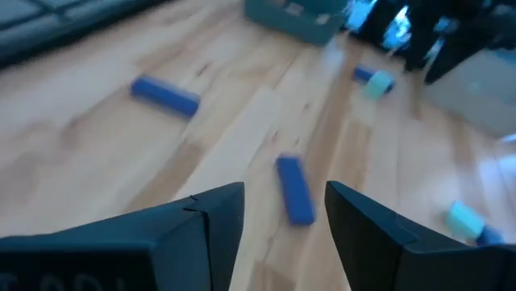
1. is the dark blue bar thinner than 1.2 centimeters across
[A] No
[B] Yes
[A] No
2. What's the depth to the dark blue bar?
[A] 88.2 centimeters
[B] 26.4 centimeters
[C] 48.3 centimeters
[D] 14.5 centimeters
[B] 26.4 centimeters
3. How far does the dark blue bar extend at its longest?
[A] 31.8 centimeters
[B] 63.9 centimeters
[C] 15.8 centimeters
[D] 7.9 centimeters
[D] 7.9 centimeters
